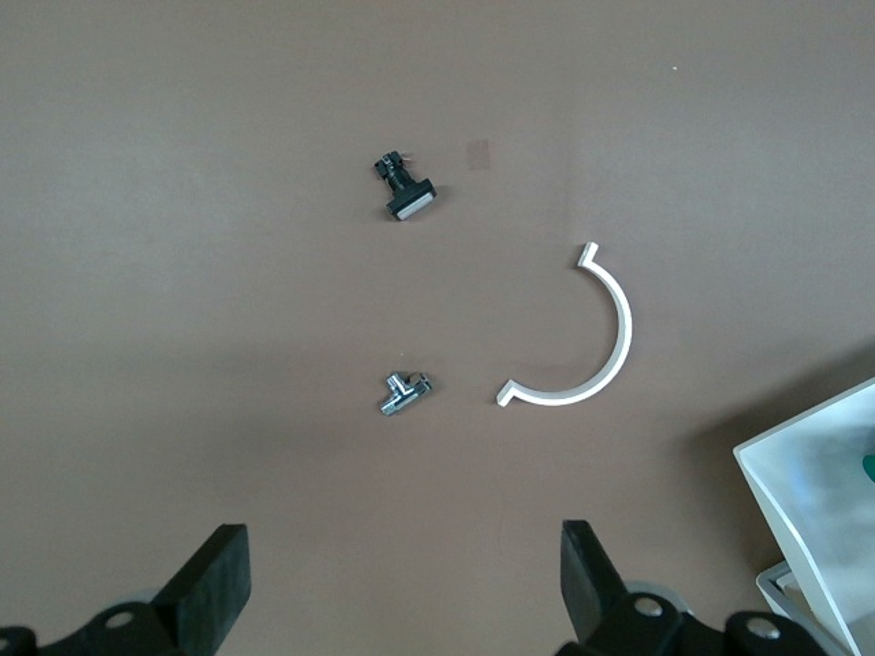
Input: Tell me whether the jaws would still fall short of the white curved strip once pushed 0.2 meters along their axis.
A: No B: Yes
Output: B: Yes
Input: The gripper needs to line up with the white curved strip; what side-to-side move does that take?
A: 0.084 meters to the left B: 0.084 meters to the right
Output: B: 0.084 meters to the right
